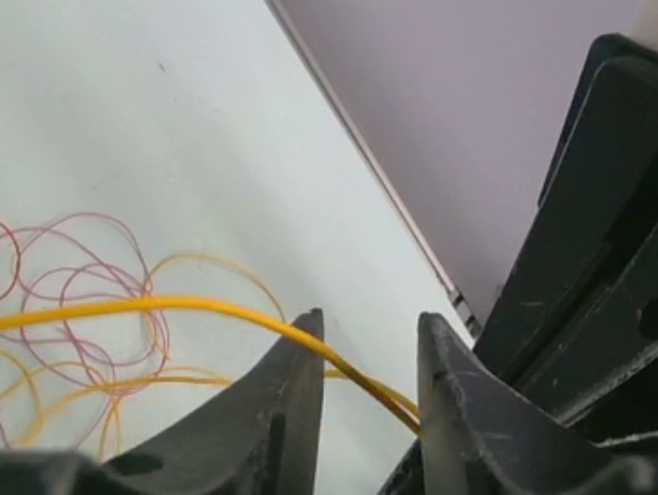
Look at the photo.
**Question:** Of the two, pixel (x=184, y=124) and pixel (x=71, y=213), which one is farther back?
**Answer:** pixel (x=184, y=124)

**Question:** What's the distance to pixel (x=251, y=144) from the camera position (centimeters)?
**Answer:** 69.6

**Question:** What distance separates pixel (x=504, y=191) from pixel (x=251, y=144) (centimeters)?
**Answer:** 30.8

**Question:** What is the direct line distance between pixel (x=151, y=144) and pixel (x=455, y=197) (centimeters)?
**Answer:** 38.8

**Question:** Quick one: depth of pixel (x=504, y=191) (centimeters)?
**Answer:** 82.0

